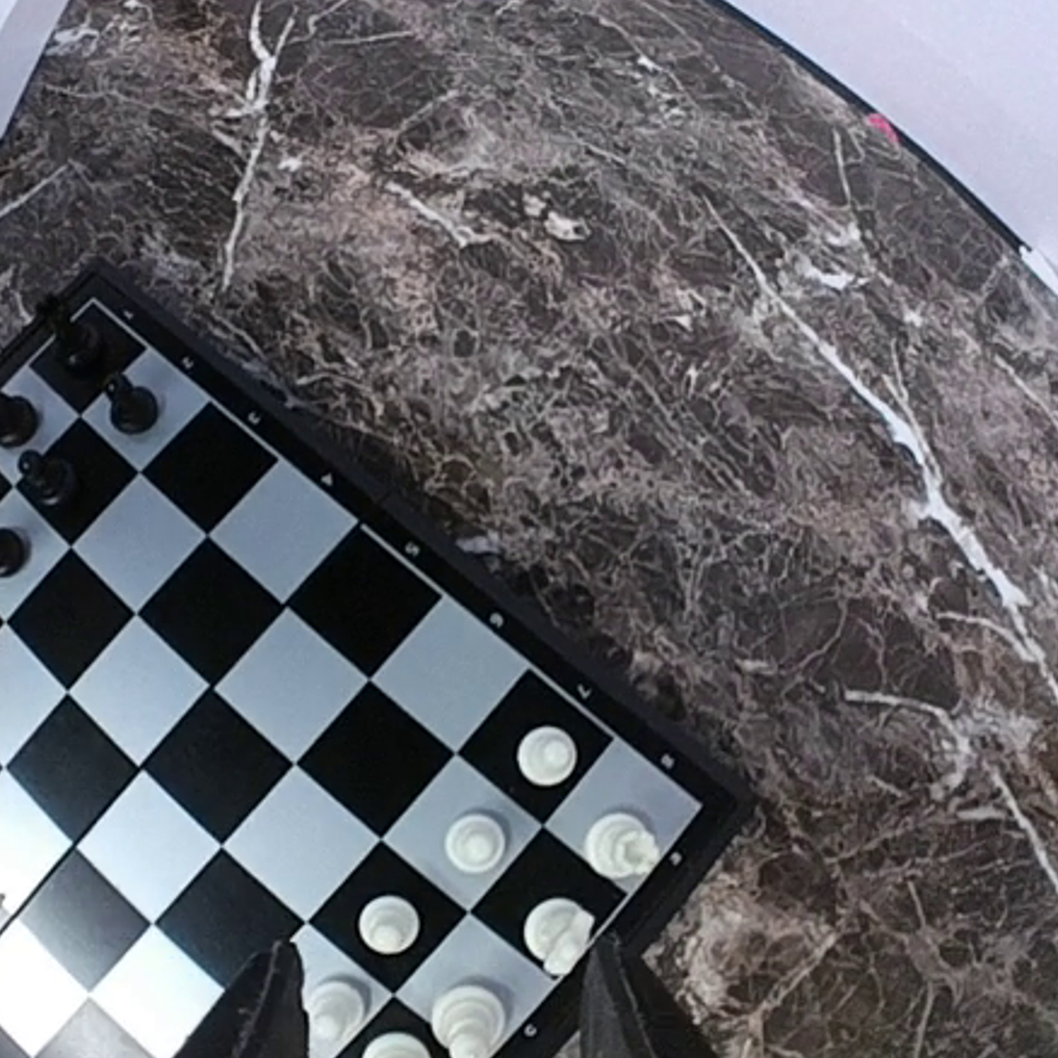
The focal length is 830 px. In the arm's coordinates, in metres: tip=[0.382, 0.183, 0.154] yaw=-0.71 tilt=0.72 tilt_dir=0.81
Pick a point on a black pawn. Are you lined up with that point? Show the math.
Black pawn: at (134, 404)
Going straight down, the gripper lands at: (428, 887)
Offset right in the picture ≈ -0.091 m
Offset up in the picture ≈ 0.139 m
Picture right, in the arm's axes = (cos(yaw), sin(yaw)) = (cos(-0.71), sin(-0.71)) = (0.758, -0.652)
Picture up, in the arm's axes = (-sin(yaw), cos(yaw)) = (0.652, 0.758)
Move = offset right · picture right + offset up · picture up = -0.091 · (0.758, -0.652) + 0.139 · (0.652, 0.758) = (0.022, 0.165) m
New position = tip + move = (0.382, 0.183) + (0.022, 0.165) = (0.404, 0.348) m
Distance to move = √(0.022² + 0.165²) = 0.166 m
Lined up (within 0.02 m)? 0.166 ≥ 0.02, so no
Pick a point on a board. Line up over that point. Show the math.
Board: at (204, 735)
Going straight down, the gripper lands at: (428, 887)
Offset right in the picture ≈ -0.064 m
Offset up in the picture ≈ 0.042 m
Picture right, in the arm's axes = (cos(yaw), sin(yaw)) = (cos(-0.71), sin(-0.71)) = (0.758, -0.652)
Picture up, in the arm's axes = (-sin(yaw), cos(yaw)) = (0.652, 0.758)
Move = offset right · picture right + offset up · picture up = -0.064 · (0.758, -0.652) + 0.042 · (0.652, 0.758) = (-0.021, 0.074) m
New position = tip + move = (0.382, 0.183) + (-0.021, 0.074) = (0.361, 0.257) m
Distance to move = √((-0.021)² + 0.074²) = 0.077 m
Lined up before moving (within 0.02 m)? 0.077 ≥ 0.02, so no
